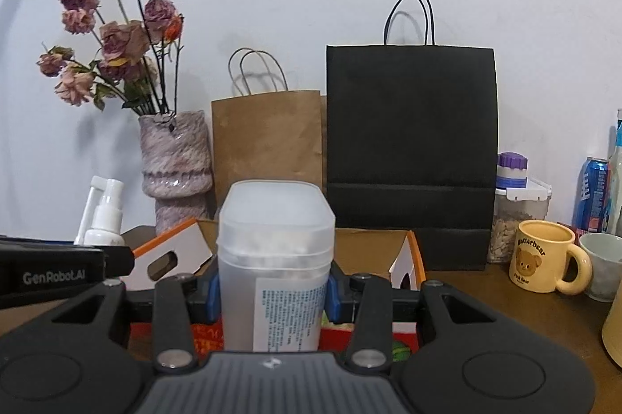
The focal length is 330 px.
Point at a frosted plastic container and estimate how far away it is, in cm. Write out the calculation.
Pixel: (276, 228)
Endpoints: (219, 264), (329, 267)
Size in pixels = sqrt((329 - 219)^2 + (267 - 264)^2) = 110 px
Physical size ≈ 3.6 cm
Depth = focal length * physical size / size in pixels = 330 * 3.6 / 110 = 10.8 cm
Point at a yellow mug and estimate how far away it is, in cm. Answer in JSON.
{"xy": [545, 246], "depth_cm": 31.8}
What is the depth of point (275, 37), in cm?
57.1
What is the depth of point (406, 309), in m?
0.089
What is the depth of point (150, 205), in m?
0.735
